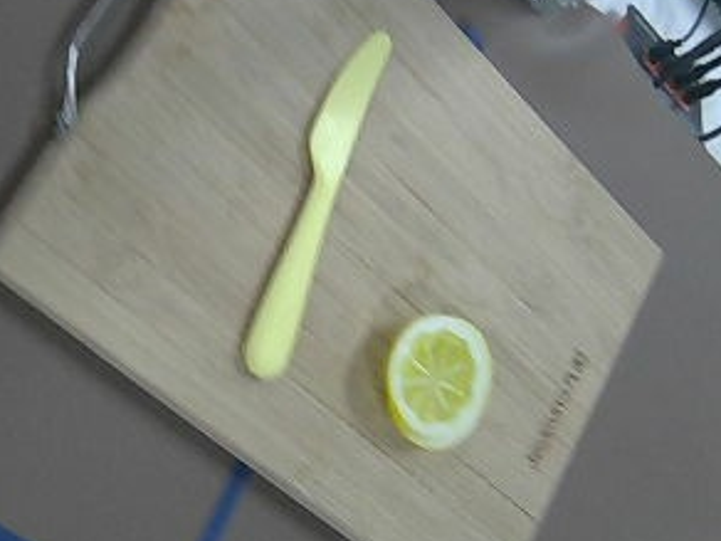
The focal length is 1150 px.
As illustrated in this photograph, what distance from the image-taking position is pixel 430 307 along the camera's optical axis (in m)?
0.58

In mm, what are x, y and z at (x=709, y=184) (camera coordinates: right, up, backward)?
(212, 53, -734)

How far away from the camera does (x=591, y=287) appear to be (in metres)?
0.66

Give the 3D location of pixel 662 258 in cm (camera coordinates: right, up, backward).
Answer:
(17.7, 0.8, -70.9)

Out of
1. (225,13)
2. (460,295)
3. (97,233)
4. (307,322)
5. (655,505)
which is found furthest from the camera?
(655,505)

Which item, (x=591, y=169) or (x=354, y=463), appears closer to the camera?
(x=354, y=463)

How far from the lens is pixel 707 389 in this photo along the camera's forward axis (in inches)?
29.05

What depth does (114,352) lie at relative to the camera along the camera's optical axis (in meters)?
0.48

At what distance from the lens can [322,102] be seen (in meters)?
0.54

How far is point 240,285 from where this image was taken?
20.19 inches

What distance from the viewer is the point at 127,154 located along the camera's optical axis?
1.562ft

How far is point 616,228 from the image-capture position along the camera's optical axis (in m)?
0.67

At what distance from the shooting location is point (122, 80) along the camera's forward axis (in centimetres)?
47.4

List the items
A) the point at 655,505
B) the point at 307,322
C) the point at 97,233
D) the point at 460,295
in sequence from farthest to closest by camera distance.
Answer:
the point at 655,505 → the point at 460,295 → the point at 307,322 → the point at 97,233

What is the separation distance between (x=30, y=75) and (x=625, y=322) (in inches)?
14.62

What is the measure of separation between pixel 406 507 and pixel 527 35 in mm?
259

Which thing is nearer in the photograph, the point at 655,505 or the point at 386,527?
the point at 386,527

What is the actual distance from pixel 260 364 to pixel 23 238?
0.406 feet

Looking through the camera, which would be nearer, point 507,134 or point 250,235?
point 250,235

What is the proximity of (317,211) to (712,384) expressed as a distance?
32.8cm

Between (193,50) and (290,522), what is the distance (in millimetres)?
227

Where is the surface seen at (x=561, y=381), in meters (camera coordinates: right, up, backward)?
(0.108, -0.060, -0.643)

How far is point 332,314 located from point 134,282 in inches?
4.14
